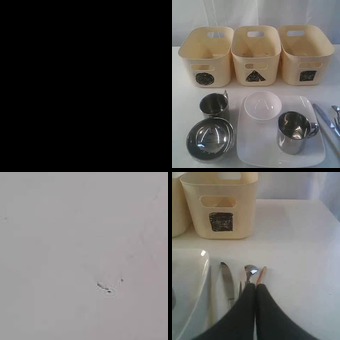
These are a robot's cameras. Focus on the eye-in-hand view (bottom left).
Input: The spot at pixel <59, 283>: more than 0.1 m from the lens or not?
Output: Yes
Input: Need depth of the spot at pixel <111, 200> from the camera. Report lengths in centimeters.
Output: About 31.8 cm
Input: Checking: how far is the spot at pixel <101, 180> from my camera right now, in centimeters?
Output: About 34.2 cm
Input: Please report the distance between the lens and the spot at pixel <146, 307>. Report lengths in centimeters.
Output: About 23.0 cm
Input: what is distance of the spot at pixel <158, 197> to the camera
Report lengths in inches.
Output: About 12.6 in
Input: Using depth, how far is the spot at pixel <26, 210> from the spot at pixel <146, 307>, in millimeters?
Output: About 124 mm
